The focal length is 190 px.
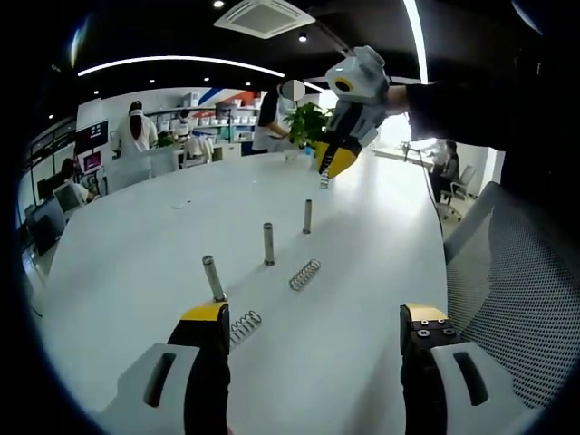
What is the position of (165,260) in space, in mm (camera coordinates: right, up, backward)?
(-216, -58, -235)

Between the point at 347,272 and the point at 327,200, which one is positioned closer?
the point at 347,272

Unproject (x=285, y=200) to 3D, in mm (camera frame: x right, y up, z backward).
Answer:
(-51, 59, -493)

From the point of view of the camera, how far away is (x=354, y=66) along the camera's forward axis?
0.582 feet

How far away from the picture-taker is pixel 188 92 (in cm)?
293.4

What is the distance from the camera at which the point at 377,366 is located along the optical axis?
0.421 feet

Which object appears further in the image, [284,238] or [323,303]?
[284,238]

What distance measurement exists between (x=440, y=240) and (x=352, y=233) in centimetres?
20.8

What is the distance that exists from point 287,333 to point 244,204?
356mm

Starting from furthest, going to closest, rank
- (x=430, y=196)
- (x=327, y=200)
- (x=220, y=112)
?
1. (x=220, y=112)
2. (x=430, y=196)
3. (x=327, y=200)

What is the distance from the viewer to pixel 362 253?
0.967ft

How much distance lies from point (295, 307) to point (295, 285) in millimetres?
35

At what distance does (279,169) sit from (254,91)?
4638mm

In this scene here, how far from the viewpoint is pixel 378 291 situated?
21.9 cm

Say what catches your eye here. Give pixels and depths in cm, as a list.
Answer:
- pins (269, 243): 24.0 cm

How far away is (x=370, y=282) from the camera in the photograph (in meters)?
0.235

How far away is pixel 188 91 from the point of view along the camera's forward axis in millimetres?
2927

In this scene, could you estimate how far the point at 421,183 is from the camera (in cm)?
86.5
